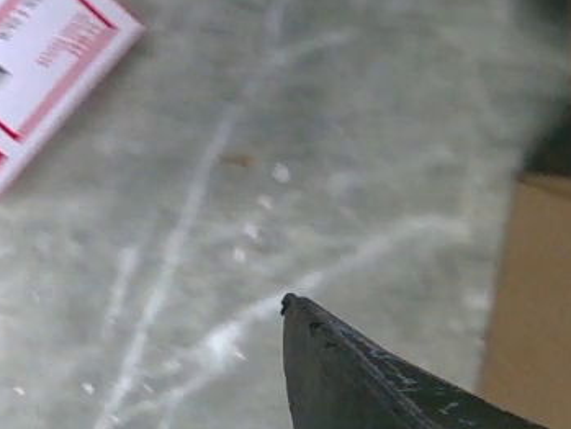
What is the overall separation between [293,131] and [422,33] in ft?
0.165

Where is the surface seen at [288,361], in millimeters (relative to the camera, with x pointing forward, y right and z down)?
(146, 0, 30)

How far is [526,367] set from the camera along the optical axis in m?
0.248

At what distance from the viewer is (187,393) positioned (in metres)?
0.239

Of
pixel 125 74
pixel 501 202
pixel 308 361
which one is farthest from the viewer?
pixel 501 202

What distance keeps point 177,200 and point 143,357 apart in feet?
0.179

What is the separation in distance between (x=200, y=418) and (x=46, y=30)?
13.9 centimetres

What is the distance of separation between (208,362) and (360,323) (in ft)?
0.177

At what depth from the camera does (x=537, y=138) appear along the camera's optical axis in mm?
253

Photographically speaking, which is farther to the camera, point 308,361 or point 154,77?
point 154,77

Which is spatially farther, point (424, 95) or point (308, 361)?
point (424, 95)

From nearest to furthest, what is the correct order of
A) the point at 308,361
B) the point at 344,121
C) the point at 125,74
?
the point at 308,361, the point at 125,74, the point at 344,121

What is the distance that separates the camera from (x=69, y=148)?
0.688 feet

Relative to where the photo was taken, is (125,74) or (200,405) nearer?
(125,74)

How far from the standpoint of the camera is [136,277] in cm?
22.5

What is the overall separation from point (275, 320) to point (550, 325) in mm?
84

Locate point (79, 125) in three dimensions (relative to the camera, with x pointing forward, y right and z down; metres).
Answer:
(0.209, -0.063, -0.027)

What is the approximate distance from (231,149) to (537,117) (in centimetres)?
10.2

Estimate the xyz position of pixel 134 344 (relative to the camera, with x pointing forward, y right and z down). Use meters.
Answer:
(0.230, -0.050, 0.043)

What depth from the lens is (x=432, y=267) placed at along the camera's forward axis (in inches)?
10.00

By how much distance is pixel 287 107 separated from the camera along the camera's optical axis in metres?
0.227

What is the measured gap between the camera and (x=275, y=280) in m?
0.239

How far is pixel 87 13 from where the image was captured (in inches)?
7.44
